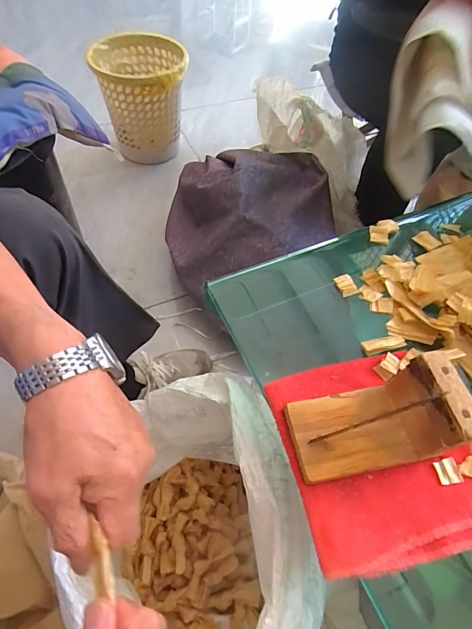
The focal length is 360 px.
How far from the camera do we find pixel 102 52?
0.99 metres

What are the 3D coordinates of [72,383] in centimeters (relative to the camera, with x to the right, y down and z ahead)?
(-10.2, 4.3, 22.6)

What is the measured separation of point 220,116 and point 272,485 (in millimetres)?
1266

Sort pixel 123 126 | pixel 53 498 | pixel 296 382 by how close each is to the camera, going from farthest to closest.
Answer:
pixel 123 126
pixel 296 382
pixel 53 498

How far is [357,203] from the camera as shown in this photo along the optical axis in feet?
3.00

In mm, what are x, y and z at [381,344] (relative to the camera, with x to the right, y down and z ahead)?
(139, 28, 352)

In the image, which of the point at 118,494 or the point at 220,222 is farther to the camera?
the point at 220,222

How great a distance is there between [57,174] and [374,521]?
2.651 feet

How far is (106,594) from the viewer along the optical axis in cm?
21.4

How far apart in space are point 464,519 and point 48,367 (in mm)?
309

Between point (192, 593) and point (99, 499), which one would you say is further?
point (192, 593)

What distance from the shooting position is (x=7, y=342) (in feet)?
0.76

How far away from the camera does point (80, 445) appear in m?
0.21

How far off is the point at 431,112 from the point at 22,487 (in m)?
0.83

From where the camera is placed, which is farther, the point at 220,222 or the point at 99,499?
the point at 220,222

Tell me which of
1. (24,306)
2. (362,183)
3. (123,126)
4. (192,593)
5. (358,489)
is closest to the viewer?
(24,306)

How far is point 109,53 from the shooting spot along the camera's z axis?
99.1 cm

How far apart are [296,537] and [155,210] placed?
3.046 ft

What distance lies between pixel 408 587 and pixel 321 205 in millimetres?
681

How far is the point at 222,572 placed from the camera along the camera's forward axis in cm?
50.6

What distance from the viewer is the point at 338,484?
0.28 metres

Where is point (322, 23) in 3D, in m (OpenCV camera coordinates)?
(0.537, -1.812, 2.267)

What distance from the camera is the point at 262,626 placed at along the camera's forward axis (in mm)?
274
